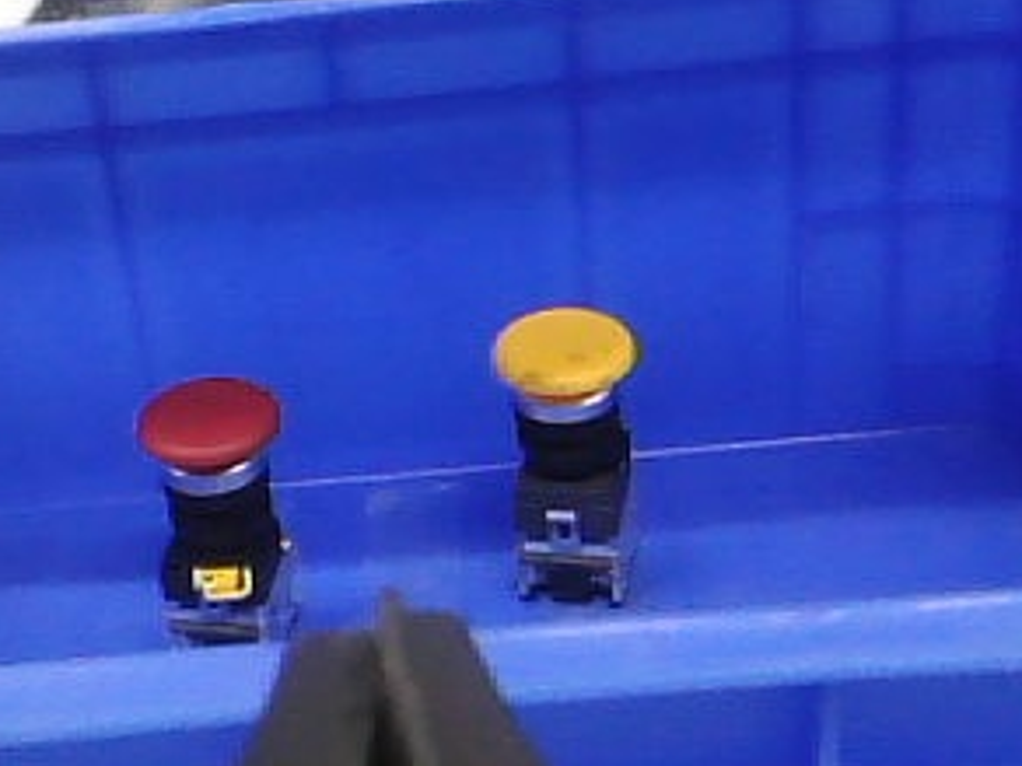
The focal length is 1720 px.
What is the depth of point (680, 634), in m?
0.214
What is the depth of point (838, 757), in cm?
21.7
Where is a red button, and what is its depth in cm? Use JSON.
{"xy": [211, 431], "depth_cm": 45.8}
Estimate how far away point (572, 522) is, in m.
0.479
